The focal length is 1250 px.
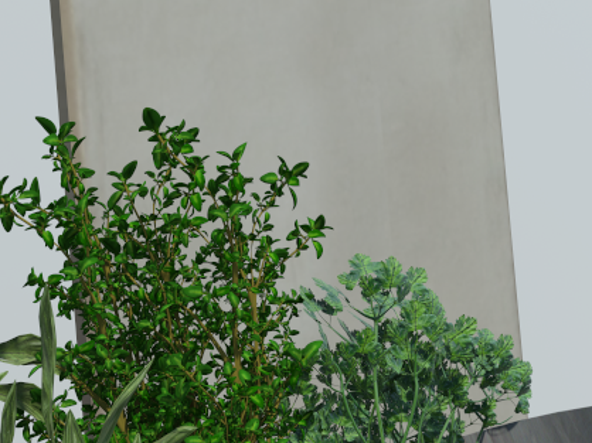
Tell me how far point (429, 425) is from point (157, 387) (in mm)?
180

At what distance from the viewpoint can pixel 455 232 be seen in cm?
180

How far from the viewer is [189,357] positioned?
608 mm

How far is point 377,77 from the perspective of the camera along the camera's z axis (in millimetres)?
1711

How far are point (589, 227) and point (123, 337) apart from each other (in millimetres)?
1520

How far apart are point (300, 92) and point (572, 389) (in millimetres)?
741

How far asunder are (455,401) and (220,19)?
971mm

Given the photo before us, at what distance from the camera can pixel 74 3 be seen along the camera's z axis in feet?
4.89

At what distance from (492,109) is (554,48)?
0.24m

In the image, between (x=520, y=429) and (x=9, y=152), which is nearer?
(x=520, y=429)

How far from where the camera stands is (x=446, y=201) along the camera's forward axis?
1.79m

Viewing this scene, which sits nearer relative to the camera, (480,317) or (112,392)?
(112,392)

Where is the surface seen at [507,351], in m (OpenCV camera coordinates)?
(0.12, 0.07, 0.70)

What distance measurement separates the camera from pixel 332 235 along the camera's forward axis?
170 centimetres

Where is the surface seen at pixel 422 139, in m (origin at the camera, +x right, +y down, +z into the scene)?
(0.18, -0.11, 1.76)

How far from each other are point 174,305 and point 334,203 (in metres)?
1.11

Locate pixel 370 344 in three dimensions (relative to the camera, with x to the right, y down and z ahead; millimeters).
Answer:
(39, 62, 667)

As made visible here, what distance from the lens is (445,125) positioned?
178 cm

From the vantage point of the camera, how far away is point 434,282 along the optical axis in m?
1.79

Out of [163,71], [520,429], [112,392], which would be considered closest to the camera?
[112,392]

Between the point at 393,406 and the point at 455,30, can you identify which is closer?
the point at 393,406

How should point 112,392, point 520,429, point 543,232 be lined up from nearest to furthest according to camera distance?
1. point 112,392
2. point 520,429
3. point 543,232

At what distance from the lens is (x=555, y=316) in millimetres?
2031
